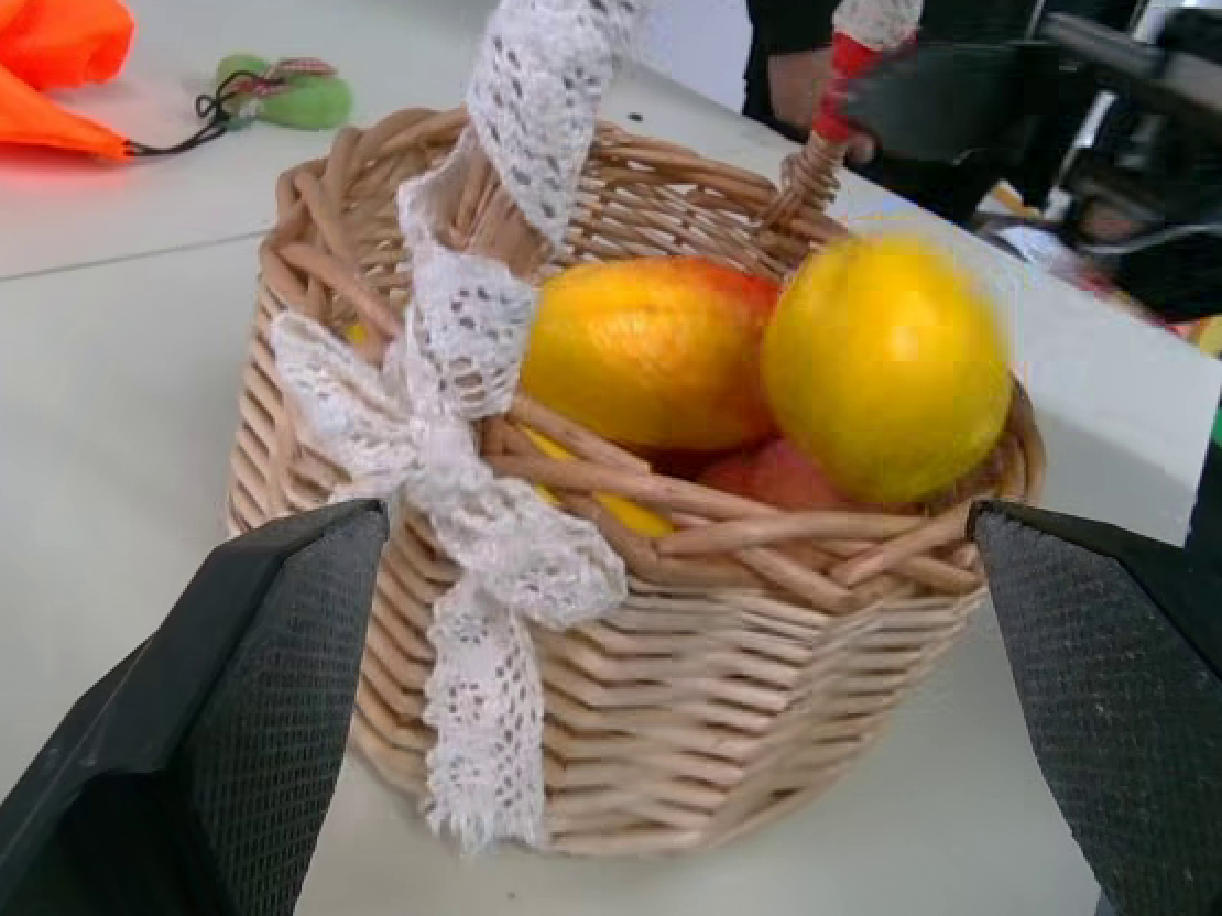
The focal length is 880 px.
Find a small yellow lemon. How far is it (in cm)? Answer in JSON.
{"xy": [888, 379], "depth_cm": 16.3}
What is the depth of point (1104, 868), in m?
0.076
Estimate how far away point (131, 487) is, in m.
0.232
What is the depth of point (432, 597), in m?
0.154
